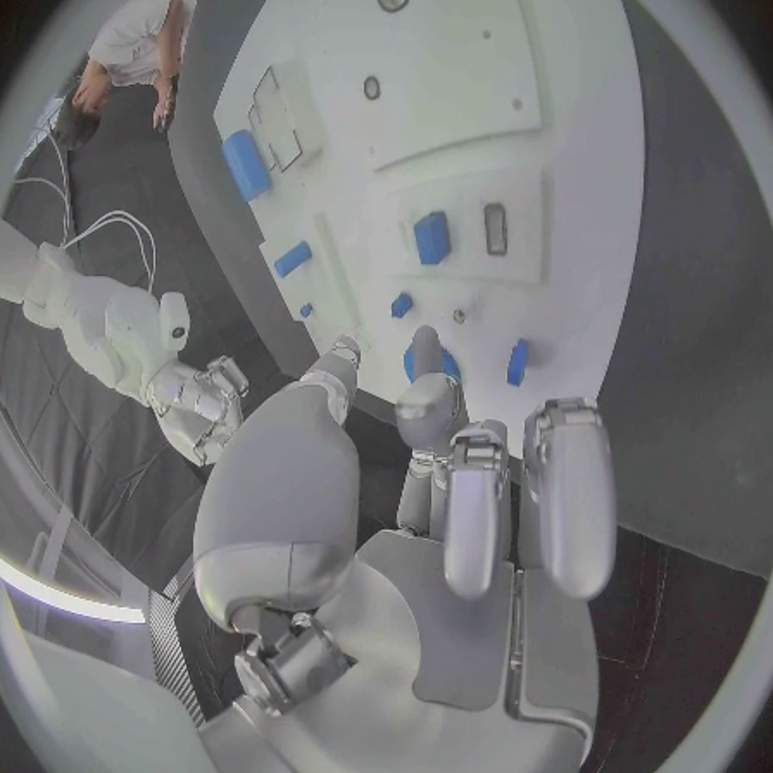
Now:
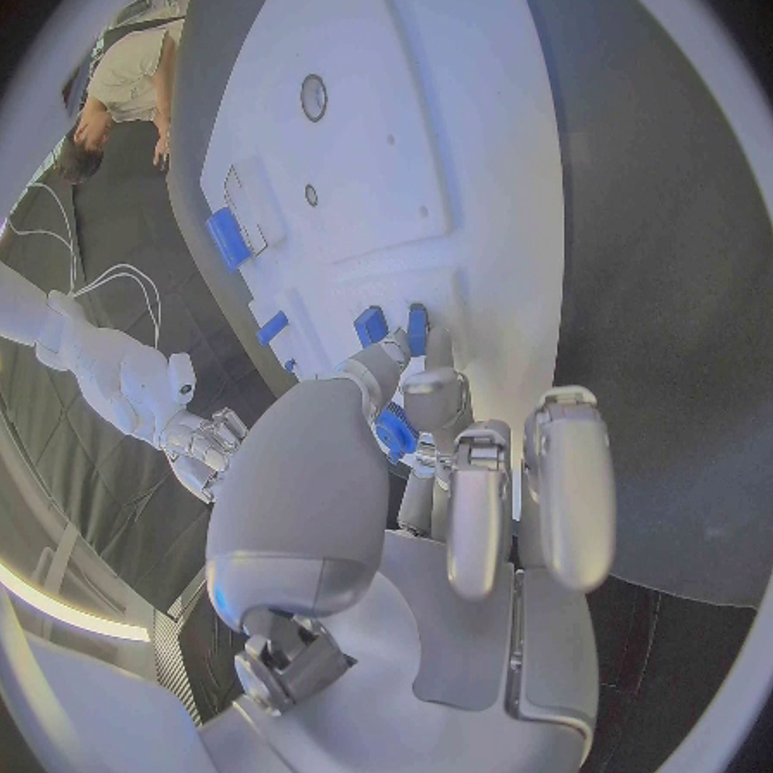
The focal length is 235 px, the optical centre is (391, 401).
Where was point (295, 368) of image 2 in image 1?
[311, 314]
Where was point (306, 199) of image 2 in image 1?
[363, 94]
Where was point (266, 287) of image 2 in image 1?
[286, 217]
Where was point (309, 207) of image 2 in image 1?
[366, 103]
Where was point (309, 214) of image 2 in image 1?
[363, 113]
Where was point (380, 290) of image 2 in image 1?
[446, 193]
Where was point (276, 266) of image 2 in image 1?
[303, 189]
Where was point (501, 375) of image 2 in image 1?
[574, 295]
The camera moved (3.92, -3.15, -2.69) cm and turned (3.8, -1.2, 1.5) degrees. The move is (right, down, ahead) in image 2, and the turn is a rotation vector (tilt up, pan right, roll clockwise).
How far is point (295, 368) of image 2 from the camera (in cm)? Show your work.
Match in image 1: (311, 314)
Lens distortion: too large to triangulate
Depth by eye ≈ 33.4 cm
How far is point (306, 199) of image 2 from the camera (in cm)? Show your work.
Match in image 1: (363, 94)
Lens distortion: too large to triangulate
Depth by eye ≈ 13.4 cm
